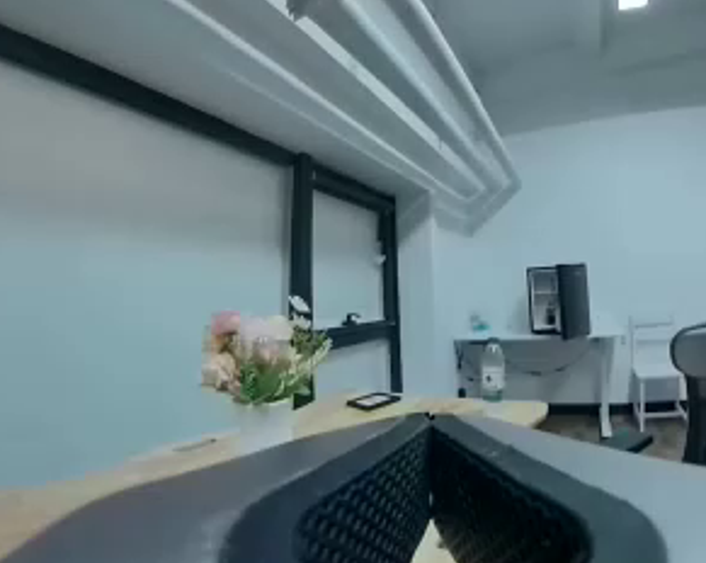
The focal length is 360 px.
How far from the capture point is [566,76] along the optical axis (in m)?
2.645

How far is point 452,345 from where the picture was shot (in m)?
2.572

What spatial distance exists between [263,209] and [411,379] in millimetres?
1445

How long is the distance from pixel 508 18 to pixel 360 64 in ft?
6.469

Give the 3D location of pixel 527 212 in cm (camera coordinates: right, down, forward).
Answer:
(149.1, -58.7, 285.7)

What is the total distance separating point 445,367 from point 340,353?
2.727 feet

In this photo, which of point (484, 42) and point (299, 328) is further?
point (484, 42)

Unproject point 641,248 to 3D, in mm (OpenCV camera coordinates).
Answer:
(2255, -218, 2310)

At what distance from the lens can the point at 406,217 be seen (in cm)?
241.9

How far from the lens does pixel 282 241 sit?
172.2cm

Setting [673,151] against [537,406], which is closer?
[537,406]

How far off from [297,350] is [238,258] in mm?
1112

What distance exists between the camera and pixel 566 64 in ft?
8.654

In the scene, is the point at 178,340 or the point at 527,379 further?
the point at 527,379

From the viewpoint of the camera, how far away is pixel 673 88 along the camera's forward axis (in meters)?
2.097

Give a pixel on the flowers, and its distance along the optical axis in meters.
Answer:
[258,355], 0.459 meters

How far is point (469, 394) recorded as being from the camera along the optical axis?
9.003ft

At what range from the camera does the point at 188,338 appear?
1311 millimetres
